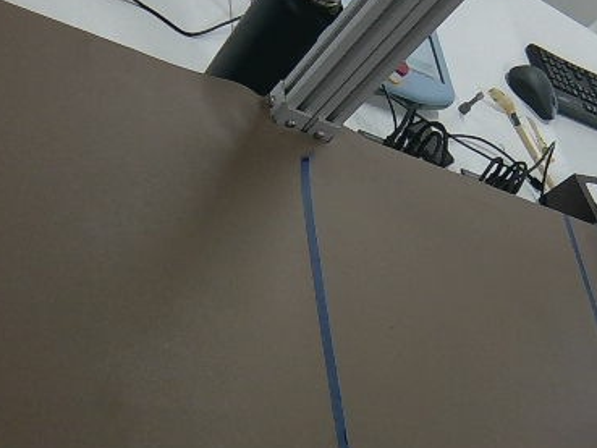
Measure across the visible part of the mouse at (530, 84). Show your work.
Real span: about 10.0 cm
Opposite edges: (514, 68), (557, 110)
Span in pixels = sqrt((557 - 514)^2 + (110 - 68)^2) = 60 px
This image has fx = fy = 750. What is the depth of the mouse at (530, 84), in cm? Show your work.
Depth = focal length * real span / span in pixels = 750 * 10.0 / 60 = 125.0 cm
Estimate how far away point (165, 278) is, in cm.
53.1
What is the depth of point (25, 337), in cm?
45.2
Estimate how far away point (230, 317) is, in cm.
54.9
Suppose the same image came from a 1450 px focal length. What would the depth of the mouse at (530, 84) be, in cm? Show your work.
Depth = focal length * real span / span in pixels = 1450 * 10.0 / 60 = 241.7 cm
